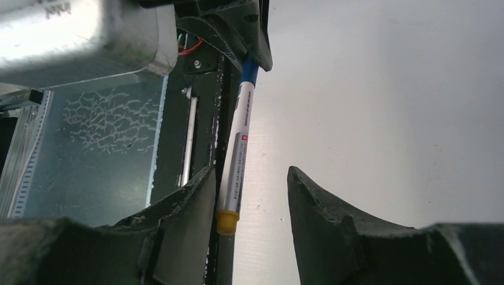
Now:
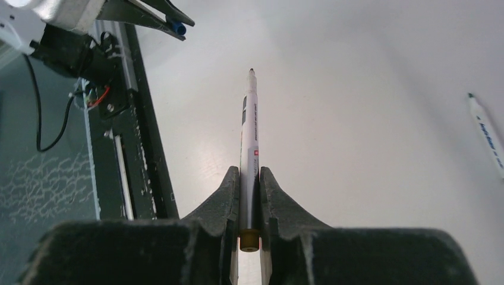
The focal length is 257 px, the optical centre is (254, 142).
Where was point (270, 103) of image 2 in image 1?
[387, 135]
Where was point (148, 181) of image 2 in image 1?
[213, 161]
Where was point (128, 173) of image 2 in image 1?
[195, 142]
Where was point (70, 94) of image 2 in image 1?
hidden
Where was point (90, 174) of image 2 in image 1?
[155, 126]
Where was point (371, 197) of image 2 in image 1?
out of view
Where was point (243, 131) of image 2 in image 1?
moved
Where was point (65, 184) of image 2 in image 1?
[127, 126]
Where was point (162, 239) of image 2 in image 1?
on the gripper
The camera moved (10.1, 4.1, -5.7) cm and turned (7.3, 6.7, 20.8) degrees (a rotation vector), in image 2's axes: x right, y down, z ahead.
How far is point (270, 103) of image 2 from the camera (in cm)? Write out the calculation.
Same point in image 1: (387, 135)
Lens distortion: small
Without the rotation = (387, 135) rotated by (-7.3, -6.7, -20.8) degrees = (346, 128)
Parallax in x = 346 - 270 = 76 px
Pixels from centre = 346 - 254 = 92 px
Depth = (focal length × move right - pixels from centre × move ahead) / parallax = (257 × 10.1 - 92 × (-5.7)) / 76 = (2595.7 - (-524.4)) / 76 = 3120.1 / 76 = 41.1 cm
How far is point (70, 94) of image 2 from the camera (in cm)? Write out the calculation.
Same point in image 1: hidden, so can't triangulate
Estimated depth ≈ 57.4 cm
